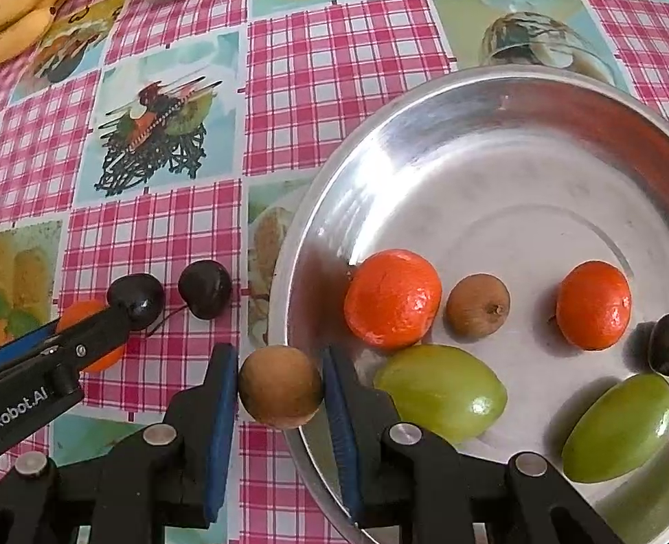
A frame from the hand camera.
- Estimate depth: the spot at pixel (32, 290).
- Approximately 227 millimetres.
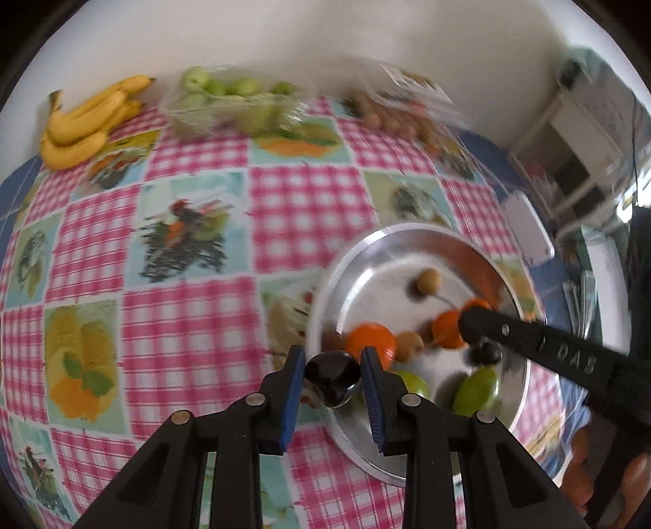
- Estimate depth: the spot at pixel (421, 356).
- Approximately 208 millimetres.
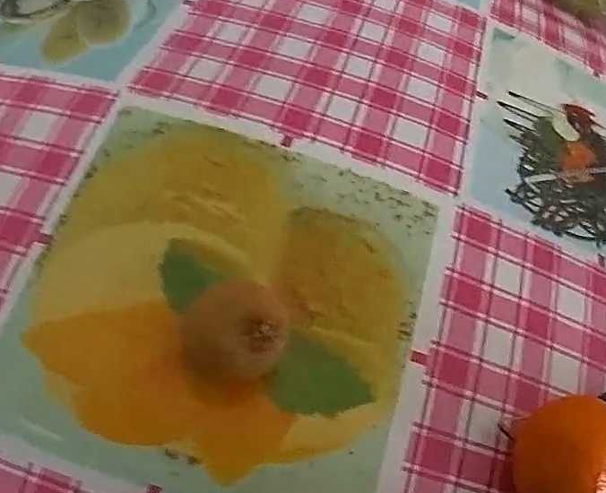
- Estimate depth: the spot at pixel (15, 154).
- Approximately 167 millimetres.
